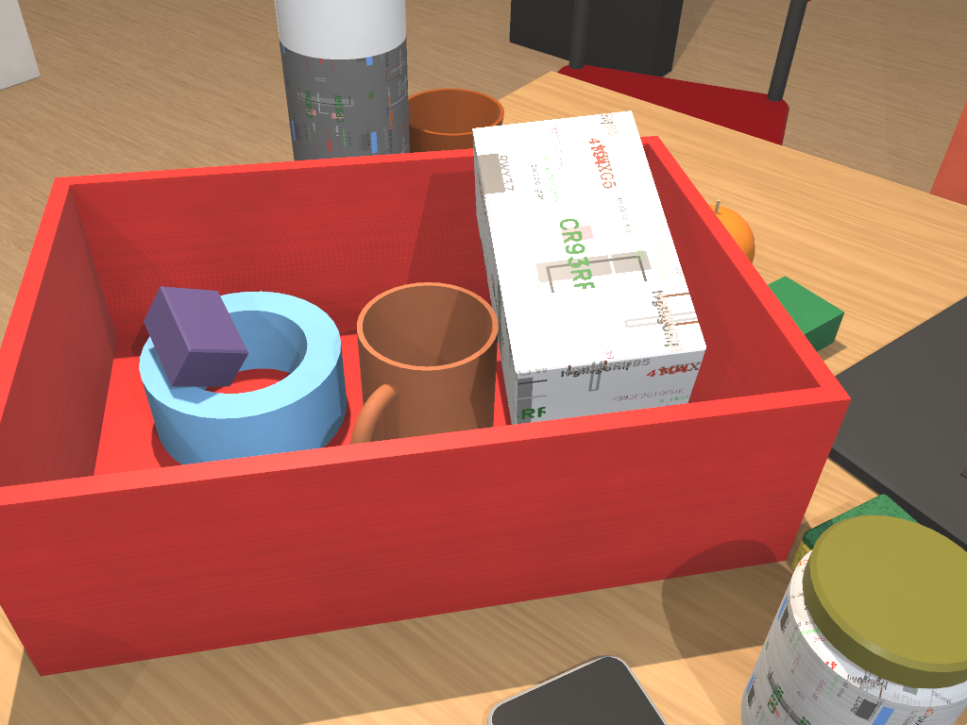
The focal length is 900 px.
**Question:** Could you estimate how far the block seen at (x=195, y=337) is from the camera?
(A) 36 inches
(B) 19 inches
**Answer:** B

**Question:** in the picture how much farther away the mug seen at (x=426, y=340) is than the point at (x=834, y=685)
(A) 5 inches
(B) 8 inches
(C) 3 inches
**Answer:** B

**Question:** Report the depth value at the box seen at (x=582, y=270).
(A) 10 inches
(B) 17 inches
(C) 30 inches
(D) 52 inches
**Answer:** B

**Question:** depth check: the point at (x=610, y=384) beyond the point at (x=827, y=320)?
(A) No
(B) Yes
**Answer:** A

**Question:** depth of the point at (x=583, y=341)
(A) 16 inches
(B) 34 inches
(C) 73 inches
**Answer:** A

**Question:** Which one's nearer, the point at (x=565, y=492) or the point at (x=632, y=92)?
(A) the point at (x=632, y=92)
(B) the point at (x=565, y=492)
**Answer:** B

